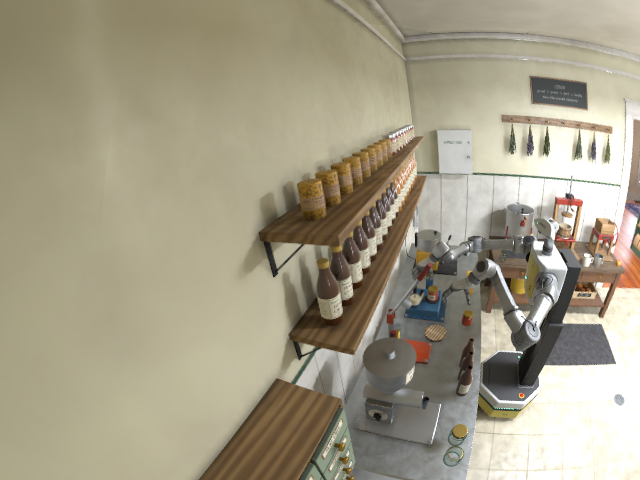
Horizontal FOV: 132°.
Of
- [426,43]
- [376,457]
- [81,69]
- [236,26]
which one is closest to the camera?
[81,69]

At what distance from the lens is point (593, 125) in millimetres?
1692

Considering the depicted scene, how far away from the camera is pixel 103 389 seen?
0.287 meters

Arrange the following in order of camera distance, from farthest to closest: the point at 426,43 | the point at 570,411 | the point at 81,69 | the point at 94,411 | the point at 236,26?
the point at 426,43
the point at 570,411
the point at 236,26
the point at 94,411
the point at 81,69

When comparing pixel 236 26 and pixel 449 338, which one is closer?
pixel 236 26

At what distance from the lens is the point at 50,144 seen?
21.8cm

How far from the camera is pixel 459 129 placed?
94.93 inches

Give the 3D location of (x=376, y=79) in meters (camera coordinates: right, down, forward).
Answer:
(0.338, -0.961, 1.448)

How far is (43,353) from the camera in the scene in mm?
211

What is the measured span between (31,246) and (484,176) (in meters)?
3.262

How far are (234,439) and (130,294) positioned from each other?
17.68 inches

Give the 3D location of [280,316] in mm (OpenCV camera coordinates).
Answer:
(-106, 205, 720)

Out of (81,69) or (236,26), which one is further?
(236,26)

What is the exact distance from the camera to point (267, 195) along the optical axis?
2.119 ft

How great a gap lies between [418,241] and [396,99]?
3.739 ft

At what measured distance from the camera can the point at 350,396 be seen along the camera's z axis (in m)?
1.204

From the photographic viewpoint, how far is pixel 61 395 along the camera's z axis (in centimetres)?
22.2

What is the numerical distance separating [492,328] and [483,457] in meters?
1.404

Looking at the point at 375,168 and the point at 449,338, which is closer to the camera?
the point at 375,168

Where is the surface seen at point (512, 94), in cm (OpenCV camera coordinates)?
(193.7, -146.4, 205.2)

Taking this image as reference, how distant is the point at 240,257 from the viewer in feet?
1.887

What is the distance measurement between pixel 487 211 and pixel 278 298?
9.431 ft

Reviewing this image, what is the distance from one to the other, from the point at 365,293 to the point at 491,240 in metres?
1.200
